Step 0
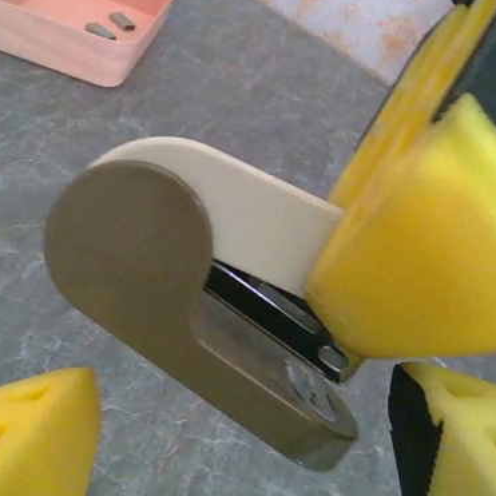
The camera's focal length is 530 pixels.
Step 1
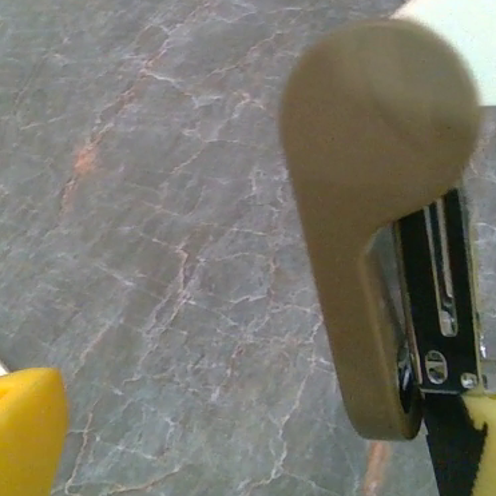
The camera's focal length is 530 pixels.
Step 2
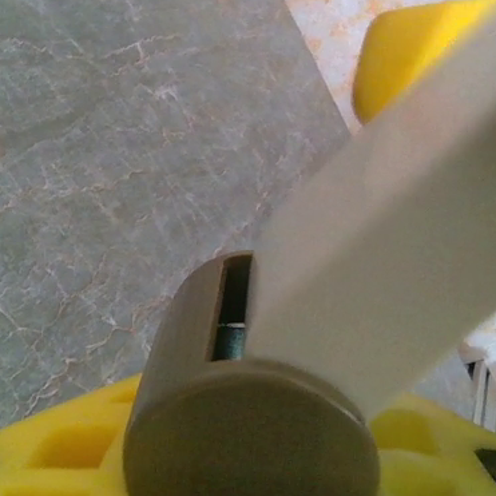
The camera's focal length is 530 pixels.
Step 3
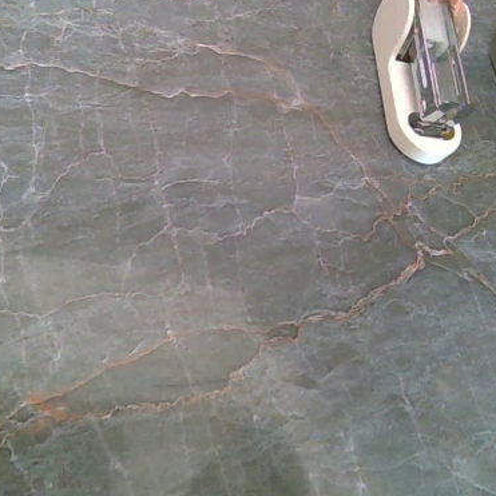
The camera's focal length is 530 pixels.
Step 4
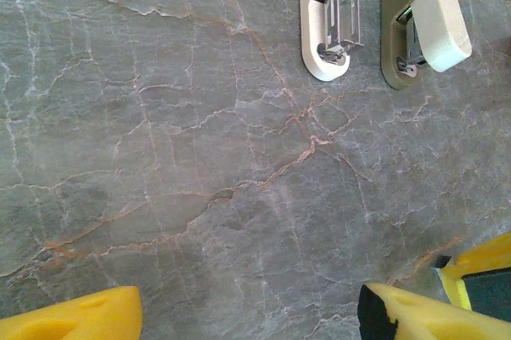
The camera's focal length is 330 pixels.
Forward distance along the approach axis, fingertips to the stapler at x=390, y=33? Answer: 14.9 centimetres
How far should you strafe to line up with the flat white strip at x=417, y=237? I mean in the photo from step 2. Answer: right: 1.7 centimetres
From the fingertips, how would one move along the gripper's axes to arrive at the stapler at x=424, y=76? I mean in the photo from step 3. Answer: right: 6.4 centimetres / up: 2.9 centimetres / forward: 11.9 centimetres
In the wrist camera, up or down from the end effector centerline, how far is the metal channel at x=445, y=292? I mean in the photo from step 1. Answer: up: 2.5 centimetres
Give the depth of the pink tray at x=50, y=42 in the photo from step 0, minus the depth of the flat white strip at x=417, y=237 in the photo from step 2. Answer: 34.1 centimetres
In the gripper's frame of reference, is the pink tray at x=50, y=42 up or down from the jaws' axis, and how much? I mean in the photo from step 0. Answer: up: 0.6 centimetres
